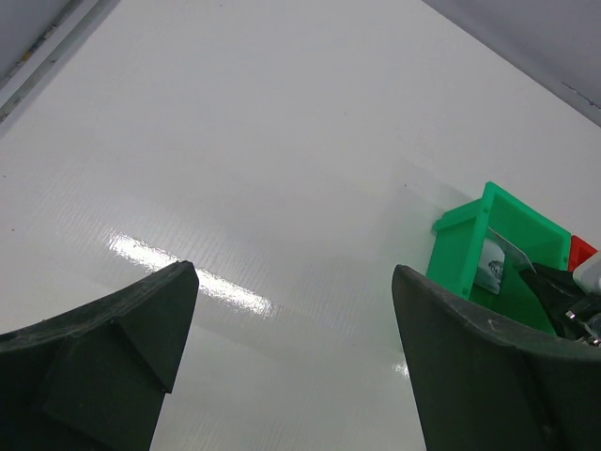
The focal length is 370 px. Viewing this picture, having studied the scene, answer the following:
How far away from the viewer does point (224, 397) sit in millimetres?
315

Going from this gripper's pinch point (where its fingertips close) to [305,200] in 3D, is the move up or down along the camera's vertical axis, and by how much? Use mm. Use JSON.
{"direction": "up", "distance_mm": 46}

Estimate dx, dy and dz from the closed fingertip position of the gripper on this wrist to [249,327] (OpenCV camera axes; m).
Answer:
(-0.046, 0.074, 0.187)

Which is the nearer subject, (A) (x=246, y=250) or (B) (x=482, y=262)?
(A) (x=246, y=250)

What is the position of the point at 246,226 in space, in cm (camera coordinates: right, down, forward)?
(-5.7, -0.2, 36.0)

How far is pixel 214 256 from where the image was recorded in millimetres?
342

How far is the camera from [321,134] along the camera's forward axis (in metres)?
0.415

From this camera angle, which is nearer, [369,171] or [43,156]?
[43,156]

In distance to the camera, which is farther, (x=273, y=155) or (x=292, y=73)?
(x=292, y=73)

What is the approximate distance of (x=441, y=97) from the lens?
494 mm

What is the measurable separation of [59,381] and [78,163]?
1.022 feet

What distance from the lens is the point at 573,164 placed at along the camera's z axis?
1.809ft

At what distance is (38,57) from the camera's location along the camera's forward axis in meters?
0.339

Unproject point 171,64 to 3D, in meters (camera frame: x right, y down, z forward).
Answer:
(-0.138, -0.170, 0.377)

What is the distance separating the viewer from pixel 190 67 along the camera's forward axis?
38.3cm

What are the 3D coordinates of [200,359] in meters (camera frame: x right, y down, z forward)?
(-0.090, 0.113, 0.317)

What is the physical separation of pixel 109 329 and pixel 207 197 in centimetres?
27.9

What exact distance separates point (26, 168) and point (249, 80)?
22.8cm

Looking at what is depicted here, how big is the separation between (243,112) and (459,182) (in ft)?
0.919

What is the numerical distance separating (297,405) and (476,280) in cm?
24.9

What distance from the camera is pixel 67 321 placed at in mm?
84

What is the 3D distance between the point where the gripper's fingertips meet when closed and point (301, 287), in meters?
0.217

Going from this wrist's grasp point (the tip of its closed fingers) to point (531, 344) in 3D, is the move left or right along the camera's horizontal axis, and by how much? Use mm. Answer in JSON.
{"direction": "right", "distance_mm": 48}

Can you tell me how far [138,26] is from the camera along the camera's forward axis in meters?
0.376

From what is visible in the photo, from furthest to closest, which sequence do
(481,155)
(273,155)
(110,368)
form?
1. (481,155)
2. (273,155)
3. (110,368)

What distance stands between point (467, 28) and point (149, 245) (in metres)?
0.552

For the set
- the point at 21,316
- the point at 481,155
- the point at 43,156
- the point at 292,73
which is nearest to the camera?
the point at 21,316
